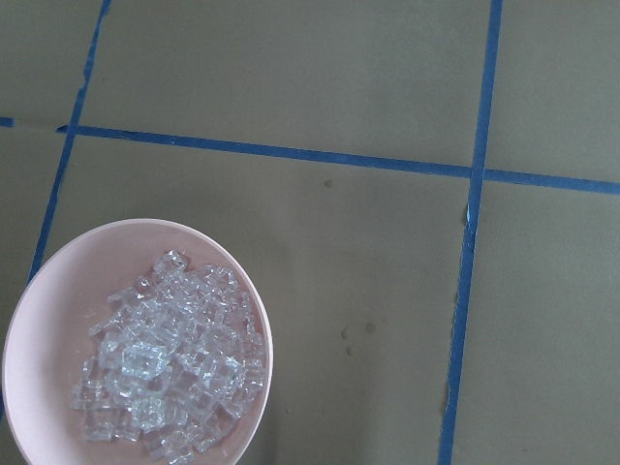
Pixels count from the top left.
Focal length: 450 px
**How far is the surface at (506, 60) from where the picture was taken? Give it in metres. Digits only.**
0.413

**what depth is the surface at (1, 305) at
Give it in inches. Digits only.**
17.4

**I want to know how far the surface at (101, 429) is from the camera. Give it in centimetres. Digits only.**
36.0

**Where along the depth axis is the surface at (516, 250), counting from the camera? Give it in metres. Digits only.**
0.383

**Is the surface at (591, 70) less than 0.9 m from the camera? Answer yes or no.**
yes

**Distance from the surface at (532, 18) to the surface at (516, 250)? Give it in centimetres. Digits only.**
21.9

